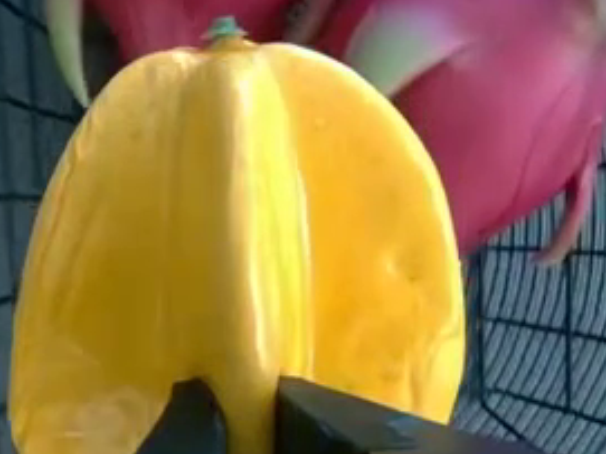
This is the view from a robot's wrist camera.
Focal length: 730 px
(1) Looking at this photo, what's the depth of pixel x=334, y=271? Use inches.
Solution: about 4.9 in
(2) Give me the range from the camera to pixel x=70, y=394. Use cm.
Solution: about 11.4 cm
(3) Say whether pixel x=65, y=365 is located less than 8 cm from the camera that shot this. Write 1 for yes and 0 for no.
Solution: 0
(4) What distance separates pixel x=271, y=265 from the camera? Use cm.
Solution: about 10.6 cm
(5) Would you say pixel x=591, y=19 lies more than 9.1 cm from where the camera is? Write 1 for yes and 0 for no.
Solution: 1
